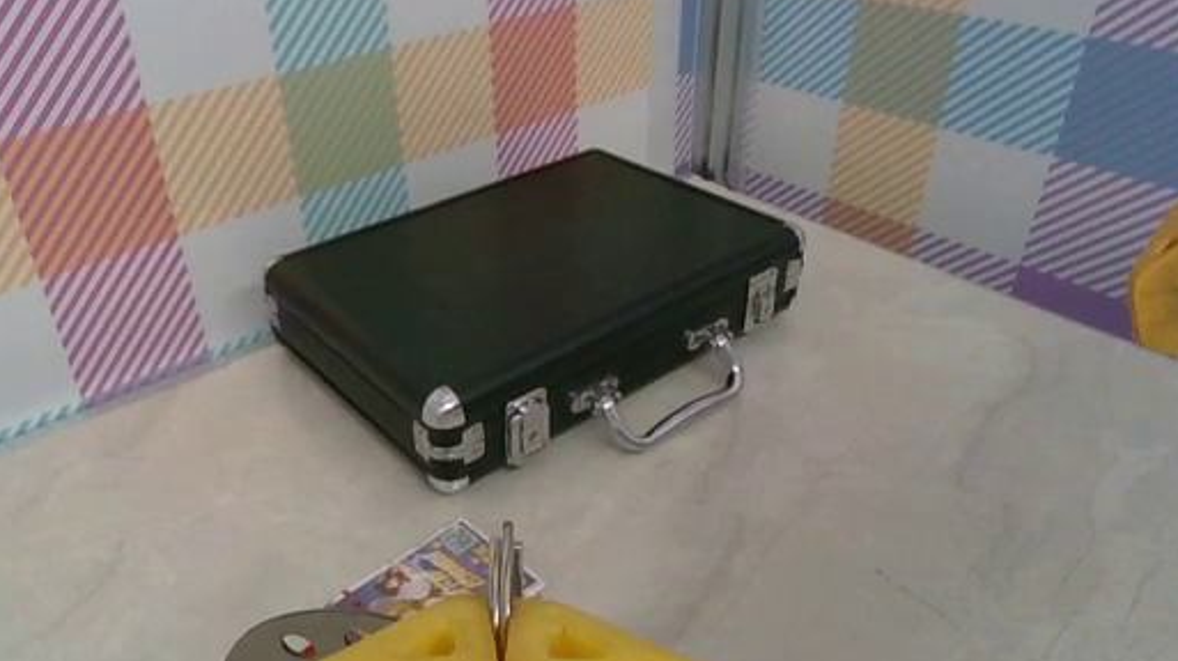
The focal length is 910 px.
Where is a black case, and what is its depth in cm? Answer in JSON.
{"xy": [474, 320], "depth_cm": 50.2}
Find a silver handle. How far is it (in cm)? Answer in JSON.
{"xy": [607, 402], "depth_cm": 49.6}
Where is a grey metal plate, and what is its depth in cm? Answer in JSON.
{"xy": [285, 643], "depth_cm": 38.7}
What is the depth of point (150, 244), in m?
0.58
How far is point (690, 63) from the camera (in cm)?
83.2
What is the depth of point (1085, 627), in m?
0.39
